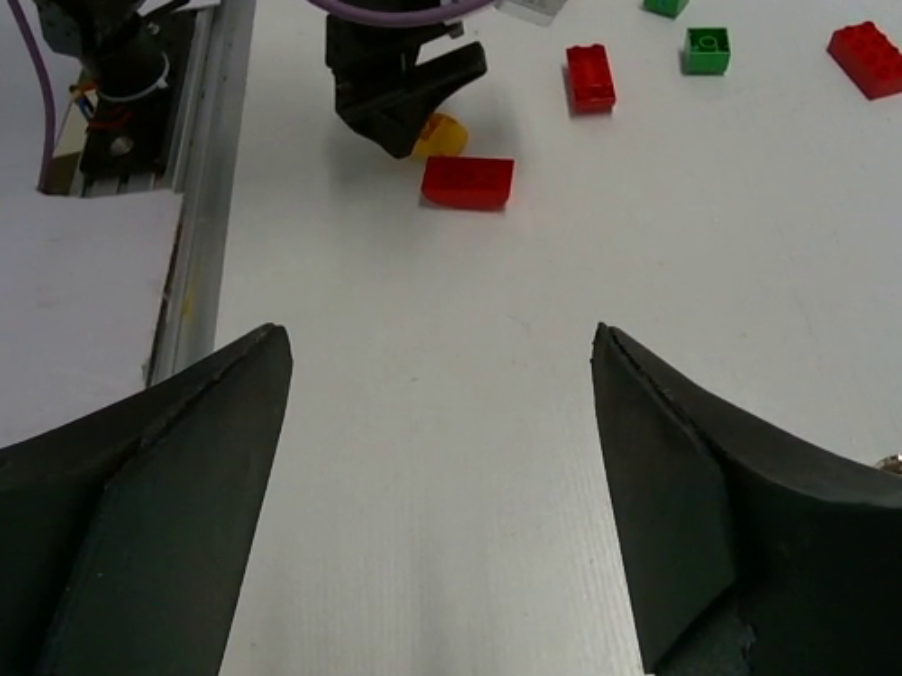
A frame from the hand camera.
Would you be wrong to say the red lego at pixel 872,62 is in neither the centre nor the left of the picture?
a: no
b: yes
a
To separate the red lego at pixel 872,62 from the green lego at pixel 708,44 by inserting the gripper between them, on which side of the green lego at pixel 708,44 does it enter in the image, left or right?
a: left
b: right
b
